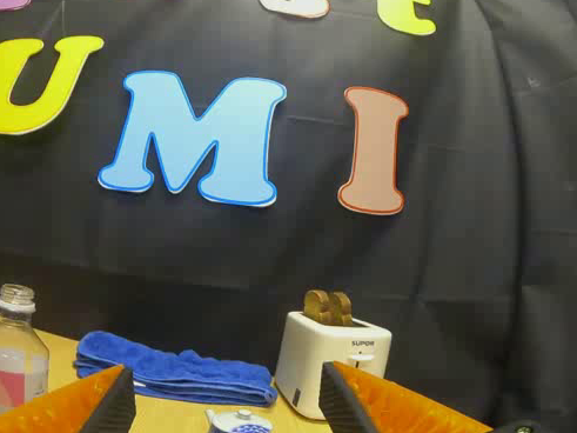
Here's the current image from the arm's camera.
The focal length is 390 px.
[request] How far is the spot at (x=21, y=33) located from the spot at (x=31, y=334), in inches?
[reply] 35.5 inches
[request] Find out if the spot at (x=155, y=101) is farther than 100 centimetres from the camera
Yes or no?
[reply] no
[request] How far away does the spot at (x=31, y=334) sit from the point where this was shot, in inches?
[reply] 8.3 inches
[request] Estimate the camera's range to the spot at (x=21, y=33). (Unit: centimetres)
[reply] 66.1 centimetres
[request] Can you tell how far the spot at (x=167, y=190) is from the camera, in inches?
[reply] 26.8 inches
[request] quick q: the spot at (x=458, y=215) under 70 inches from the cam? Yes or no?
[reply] yes
